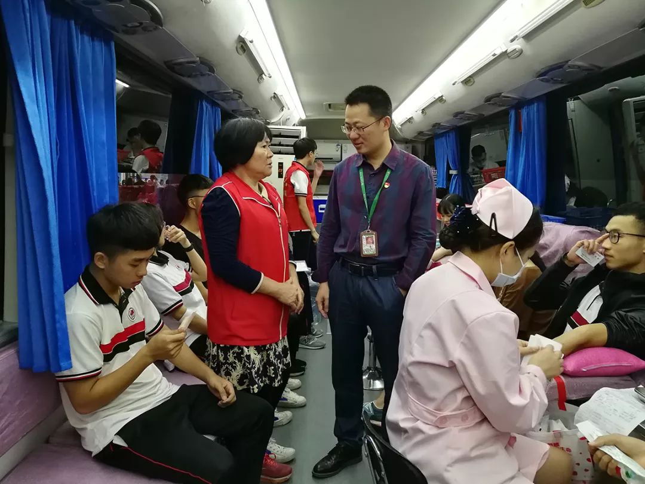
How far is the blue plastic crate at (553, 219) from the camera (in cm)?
397.7
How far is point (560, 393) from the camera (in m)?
1.755
